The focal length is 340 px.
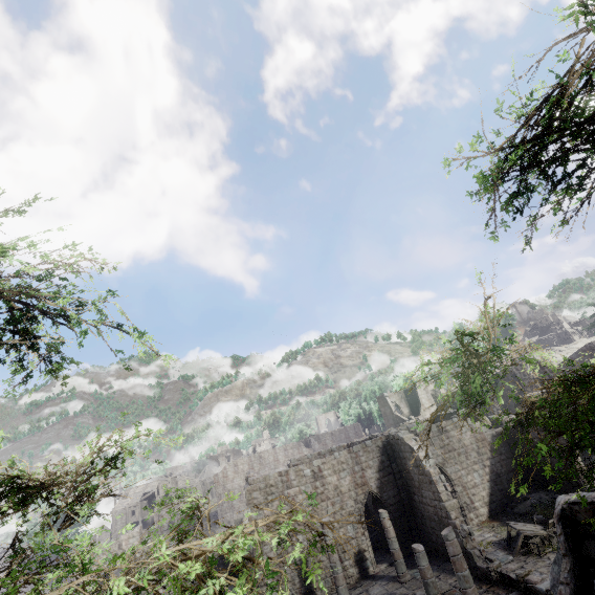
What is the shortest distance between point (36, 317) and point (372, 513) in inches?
1333

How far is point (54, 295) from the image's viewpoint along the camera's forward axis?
3097mm

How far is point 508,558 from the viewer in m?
17.5

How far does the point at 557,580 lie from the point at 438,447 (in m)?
20.6

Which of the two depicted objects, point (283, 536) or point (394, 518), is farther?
point (394, 518)

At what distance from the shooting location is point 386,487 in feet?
75.5

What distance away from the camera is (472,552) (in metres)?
16.8

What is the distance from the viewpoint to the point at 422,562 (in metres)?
16.0

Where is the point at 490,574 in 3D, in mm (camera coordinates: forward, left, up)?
(15703, -9009, -12828)

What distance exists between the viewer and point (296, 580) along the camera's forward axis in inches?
798

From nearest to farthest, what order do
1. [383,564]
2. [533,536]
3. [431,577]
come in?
[431,577] → [533,536] → [383,564]

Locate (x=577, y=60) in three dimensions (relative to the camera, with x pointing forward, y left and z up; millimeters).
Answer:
(1891, -1656, 1401)

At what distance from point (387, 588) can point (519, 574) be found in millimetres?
7411

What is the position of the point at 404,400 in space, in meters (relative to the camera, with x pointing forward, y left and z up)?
(50.30, -16.22, -15.38)

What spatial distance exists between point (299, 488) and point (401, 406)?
1234 inches

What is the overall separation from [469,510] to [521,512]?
3.09 metres

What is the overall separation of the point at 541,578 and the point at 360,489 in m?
10.8

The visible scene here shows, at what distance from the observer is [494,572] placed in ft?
51.4

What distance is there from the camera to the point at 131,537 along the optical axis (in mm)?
27494

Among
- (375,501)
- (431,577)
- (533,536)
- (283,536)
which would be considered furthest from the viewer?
(375,501)

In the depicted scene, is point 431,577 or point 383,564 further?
point 383,564

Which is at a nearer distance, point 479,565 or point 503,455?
point 479,565

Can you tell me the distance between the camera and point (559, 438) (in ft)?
70.3
